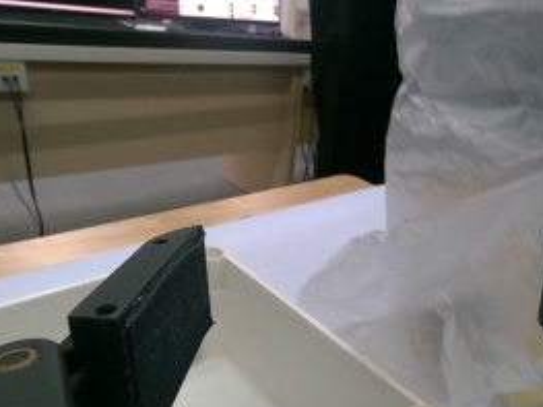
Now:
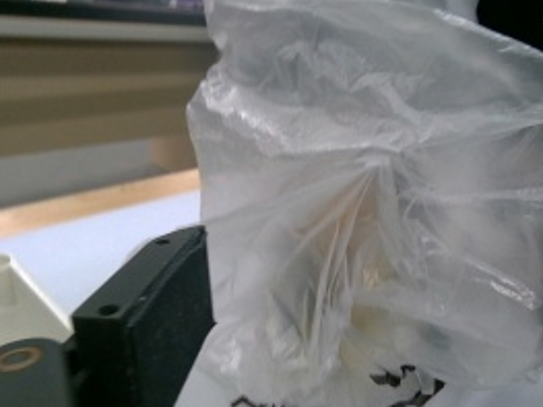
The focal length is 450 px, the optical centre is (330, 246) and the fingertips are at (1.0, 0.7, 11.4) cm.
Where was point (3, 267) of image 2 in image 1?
[218, 258]
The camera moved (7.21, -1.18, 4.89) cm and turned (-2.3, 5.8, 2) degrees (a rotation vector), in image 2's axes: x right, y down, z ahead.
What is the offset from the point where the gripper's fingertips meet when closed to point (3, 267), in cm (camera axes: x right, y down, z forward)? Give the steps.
In image 1: (218, 258)
Lens distortion: small
Without the rotation = (218, 258) rotated by (2.3, -5.8, -2) degrees = (168, 245)
Shift in x = 168 - 3 = 165 px
Pixels from centre = 168 - 330 = -162 px
Depth = (focal length · move right - pixels from centre · move ahead) / shift = (450 · 7.21 - (-162) · 4.89) / 165 = (3244.5 - (-792.18)) / 165 = 4036.68 / 165 = 24.5 cm
Right of the camera ≈ -18.1 cm
Down from the camera ≈ 1.2 cm
Offset = (right, down, depth) - fingertips = (-18.1, 1.2, 24.5) - (1.0, 0.7, 11.4) = (-19.1, 0.5, 13.1) cm
Between the fingers? no
